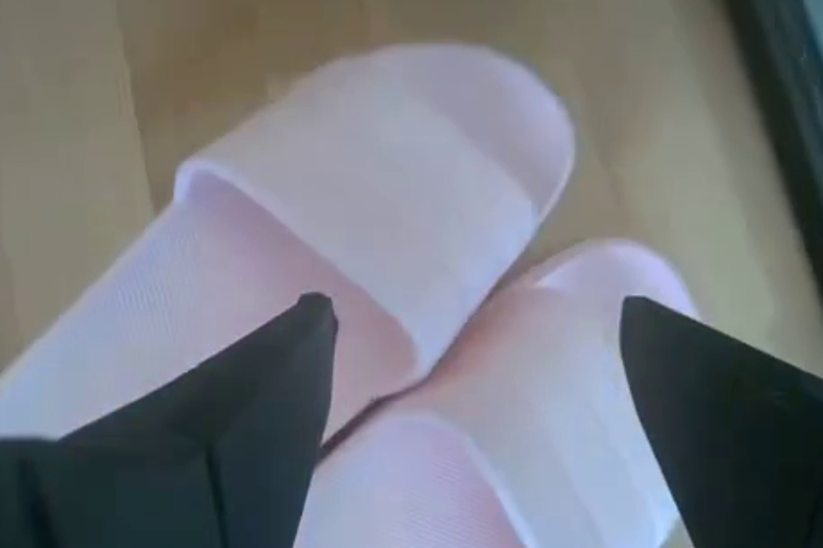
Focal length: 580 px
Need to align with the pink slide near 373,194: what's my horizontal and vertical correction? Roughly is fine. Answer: Left by 1 in, then up by 0 in.
